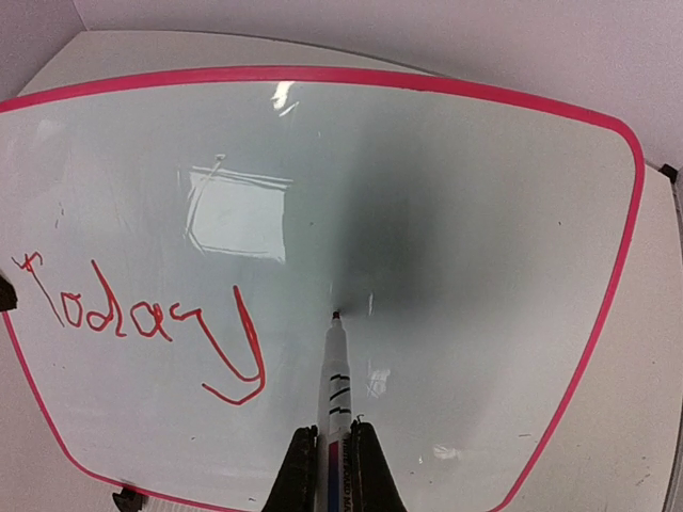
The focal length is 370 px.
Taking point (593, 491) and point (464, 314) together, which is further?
point (593, 491)

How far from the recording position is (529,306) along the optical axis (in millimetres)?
156

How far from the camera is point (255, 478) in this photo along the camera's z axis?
203mm

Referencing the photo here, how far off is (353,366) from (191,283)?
0.085m

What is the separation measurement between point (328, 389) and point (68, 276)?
0.502ft

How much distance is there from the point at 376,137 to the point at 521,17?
41.7 centimetres

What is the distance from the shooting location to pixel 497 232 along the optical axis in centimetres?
14.5

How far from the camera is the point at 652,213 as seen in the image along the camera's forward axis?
361mm

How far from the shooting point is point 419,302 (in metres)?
0.157

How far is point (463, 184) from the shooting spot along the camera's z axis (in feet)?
0.459

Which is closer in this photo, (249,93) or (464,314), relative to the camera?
(249,93)

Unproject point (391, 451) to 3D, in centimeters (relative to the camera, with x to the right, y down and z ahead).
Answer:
(3.3, 11.4, 18.9)

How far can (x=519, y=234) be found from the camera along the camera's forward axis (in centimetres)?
14.5

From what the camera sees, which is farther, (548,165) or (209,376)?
(209,376)

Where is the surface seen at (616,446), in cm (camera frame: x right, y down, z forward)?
(27.2, 18.6, 24.8)

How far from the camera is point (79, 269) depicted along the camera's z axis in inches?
6.30

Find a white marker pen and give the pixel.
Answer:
(337, 373)

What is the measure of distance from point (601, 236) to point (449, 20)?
0.412 meters
